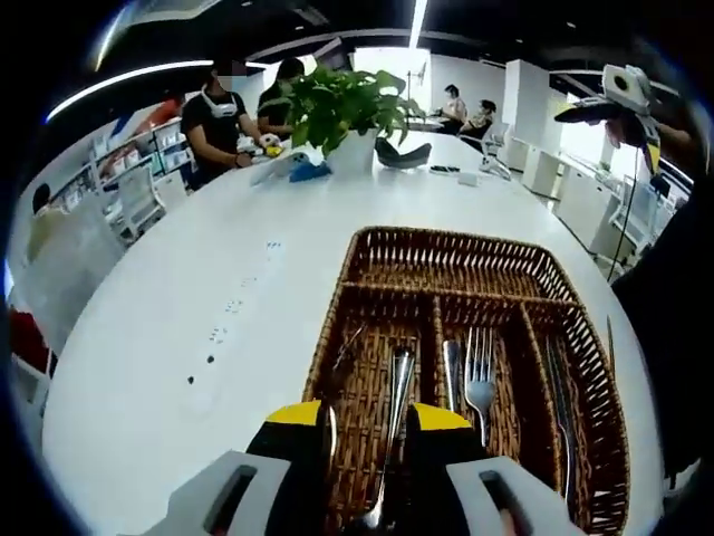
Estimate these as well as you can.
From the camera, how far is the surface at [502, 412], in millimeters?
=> 155 millimeters
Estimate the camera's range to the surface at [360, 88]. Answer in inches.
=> 14.9 inches
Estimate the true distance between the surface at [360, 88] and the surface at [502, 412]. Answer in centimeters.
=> 60.2 centimeters
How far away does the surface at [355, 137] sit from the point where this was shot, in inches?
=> 19.6 inches
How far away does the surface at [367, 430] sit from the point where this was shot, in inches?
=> 6.1 inches
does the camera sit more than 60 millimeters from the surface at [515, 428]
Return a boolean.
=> True
